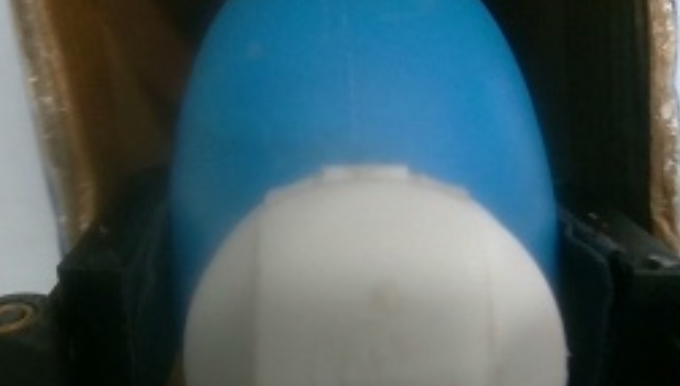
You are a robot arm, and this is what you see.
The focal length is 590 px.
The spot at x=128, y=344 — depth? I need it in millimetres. 72
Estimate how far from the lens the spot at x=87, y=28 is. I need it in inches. 4.1
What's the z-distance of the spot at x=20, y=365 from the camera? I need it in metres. 0.060
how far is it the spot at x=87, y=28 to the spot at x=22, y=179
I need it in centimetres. 18.9
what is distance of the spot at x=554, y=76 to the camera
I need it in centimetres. 11.1
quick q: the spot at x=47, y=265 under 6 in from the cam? No.
